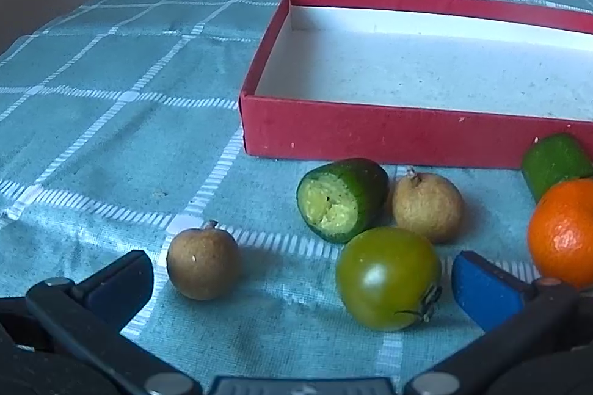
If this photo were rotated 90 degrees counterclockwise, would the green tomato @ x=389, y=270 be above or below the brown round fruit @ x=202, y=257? above
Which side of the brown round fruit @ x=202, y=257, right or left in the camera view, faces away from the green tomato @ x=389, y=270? left
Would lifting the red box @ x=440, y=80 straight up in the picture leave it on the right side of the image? yes
